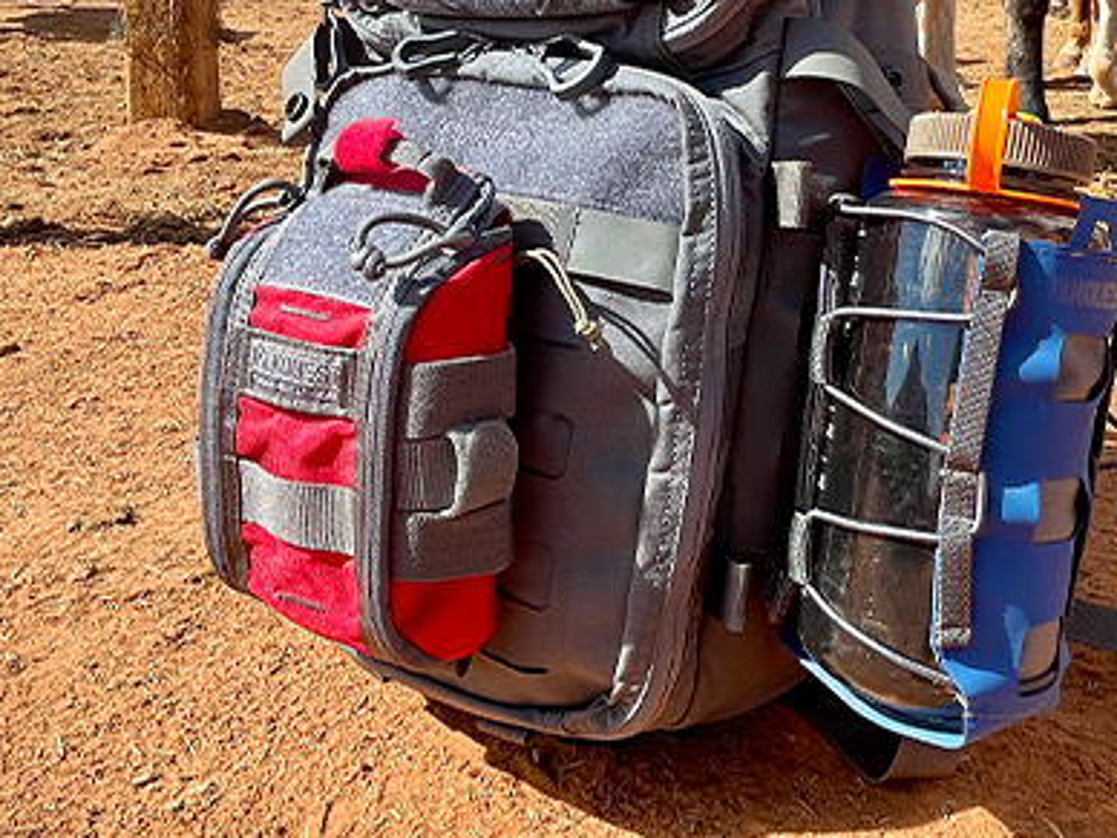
From the image, estimate how long the blue bottle holder at pixel x=954, y=465 really is. Round it.
Answer: 8 inches, roughly.
Looking at the picture, what's the actual width of the blue bottle holder at pixel x=954, y=465? Round it.
Answer: I'd say 5 inches.
I want to know how far the gray backpack at pixel x=580, y=254 is from the camera. Round it.
Answer: 25 inches or so.
